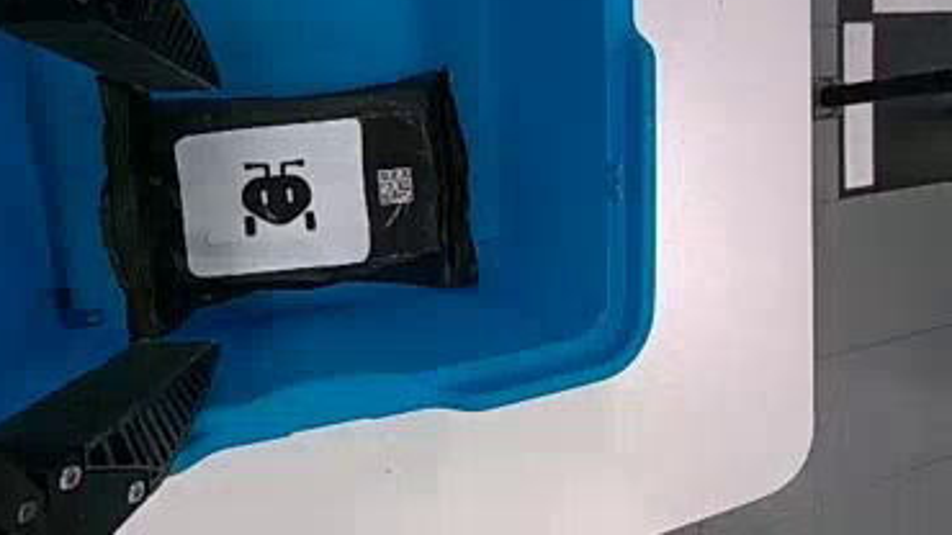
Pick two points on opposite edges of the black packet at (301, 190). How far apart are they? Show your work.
Real size ≈ 13.5 cm
Endpoints: (100, 210), (467, 175)
Size in pixels = √((467 - 100)² + (210 - 175)²) = 369 px
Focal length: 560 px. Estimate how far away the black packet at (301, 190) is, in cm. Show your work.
Depth = focal length × real size / size in pixels = 560 × 13.5 / 369 = 20.5 cm
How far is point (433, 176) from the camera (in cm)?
22.2
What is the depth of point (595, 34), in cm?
19.9
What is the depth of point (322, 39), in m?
0.226
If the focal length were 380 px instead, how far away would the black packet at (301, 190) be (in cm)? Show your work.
Depth = focal length × real size / size in pixels = 380 × 13.5 / 369 = 13.9 cm
